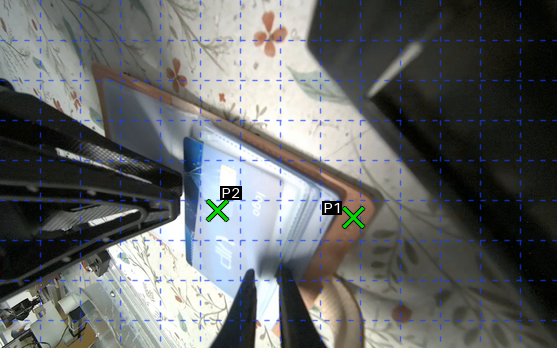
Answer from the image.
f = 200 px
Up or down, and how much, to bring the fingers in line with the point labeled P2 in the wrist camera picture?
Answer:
It's 1.0 in up.
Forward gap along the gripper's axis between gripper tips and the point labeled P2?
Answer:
0.8 in along the approach axis.
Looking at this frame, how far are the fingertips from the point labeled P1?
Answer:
It's 2.0 in.
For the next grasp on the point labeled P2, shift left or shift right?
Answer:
Left, that's it.
